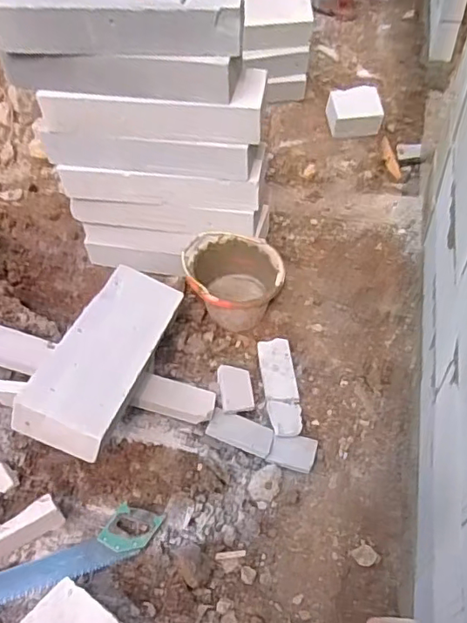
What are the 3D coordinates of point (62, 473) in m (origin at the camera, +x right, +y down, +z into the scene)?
(-0.425, 0.410, 1.305)

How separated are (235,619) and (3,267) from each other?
1251 mm

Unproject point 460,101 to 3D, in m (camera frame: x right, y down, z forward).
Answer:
(0.605, -0.528, 1.563)

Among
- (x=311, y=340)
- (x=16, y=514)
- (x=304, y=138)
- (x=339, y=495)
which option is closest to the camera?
(x=16, y=514)

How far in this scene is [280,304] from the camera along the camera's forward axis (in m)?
1.76

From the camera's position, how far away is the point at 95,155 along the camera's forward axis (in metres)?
1.59

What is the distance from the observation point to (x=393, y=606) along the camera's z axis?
1131 mm

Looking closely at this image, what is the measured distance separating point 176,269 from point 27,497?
0.84 metres

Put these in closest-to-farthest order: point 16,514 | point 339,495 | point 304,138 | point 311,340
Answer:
point 16,514, point 339,495, point 311,340, point 304,138

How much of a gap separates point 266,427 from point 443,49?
1.78 m

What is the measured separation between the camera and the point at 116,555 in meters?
1.17

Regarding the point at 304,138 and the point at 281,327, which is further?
the point at 304,138

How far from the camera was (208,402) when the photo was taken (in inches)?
54.65

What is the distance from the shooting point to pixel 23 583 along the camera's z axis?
3.672 ft

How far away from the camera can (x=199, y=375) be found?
151.7cm

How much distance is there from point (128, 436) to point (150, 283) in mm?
412

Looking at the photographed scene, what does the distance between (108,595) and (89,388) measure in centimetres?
46.7

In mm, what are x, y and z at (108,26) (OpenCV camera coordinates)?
(-277, -612, 1408)

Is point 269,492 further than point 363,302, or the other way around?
point 363,302

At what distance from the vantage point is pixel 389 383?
155.5 cm

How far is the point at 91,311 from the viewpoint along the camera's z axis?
137.2cm

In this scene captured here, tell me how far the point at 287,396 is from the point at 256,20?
4.259ft

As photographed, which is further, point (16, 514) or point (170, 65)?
point (170, 65)
